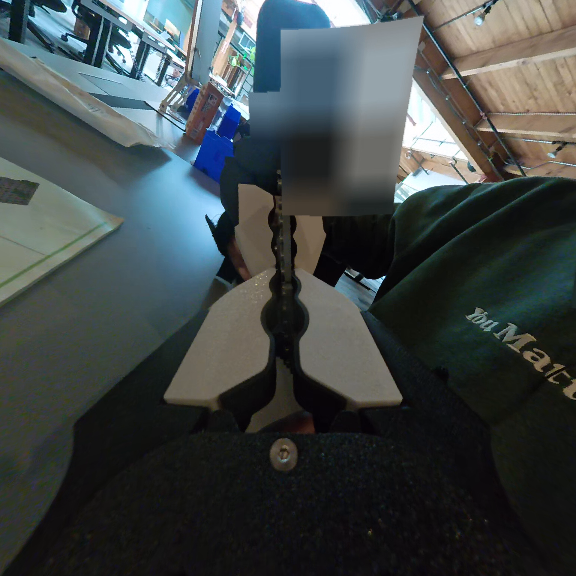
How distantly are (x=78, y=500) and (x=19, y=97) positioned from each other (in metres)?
0.524

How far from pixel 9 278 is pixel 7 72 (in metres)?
0.421

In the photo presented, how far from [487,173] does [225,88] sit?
5.391 metres

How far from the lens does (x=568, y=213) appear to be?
0.239 metres

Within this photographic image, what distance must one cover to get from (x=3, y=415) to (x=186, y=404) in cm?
13.5

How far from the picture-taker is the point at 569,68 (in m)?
2.817

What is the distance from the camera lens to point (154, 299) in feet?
0.748

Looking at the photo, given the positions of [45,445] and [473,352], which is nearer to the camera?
[45,445]

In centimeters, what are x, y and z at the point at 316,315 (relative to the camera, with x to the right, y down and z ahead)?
(1.1, 1.0, 9.3)

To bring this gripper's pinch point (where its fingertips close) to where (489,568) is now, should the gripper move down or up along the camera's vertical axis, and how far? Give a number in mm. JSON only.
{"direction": "down", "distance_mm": 52}

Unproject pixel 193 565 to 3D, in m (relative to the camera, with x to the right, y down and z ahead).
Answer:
(-0.014, 0.042, 0.036)

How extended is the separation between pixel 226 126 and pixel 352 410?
1571mm

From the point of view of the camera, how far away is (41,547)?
1.59 inches

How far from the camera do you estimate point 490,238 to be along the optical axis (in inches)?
10.50

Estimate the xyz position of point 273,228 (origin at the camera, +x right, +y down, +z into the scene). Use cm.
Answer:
(-1.1, -4.4, 18.0)

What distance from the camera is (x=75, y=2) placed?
2679mm

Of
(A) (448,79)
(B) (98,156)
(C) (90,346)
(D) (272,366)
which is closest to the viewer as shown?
(D) (272,366)

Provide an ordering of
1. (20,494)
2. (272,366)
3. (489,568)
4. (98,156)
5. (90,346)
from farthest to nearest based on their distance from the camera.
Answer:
(98,156)
(90,346)
(20,494)
(272,366)
(489,568)

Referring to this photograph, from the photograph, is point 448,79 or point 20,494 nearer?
point 20,494

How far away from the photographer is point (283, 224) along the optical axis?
0.116 meters

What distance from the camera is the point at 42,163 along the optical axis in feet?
0.870

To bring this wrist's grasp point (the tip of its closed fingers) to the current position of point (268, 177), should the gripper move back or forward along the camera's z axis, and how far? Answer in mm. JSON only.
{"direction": "forward", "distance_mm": 47}

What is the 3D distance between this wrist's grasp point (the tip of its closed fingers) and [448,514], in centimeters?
11.7

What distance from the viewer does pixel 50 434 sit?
127 millimetres

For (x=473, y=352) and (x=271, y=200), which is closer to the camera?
(x=271, y=200)

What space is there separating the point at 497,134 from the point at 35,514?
5926 mm

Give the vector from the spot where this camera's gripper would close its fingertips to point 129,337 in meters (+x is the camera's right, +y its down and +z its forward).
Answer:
(-0.122, 0.048, 0.044)
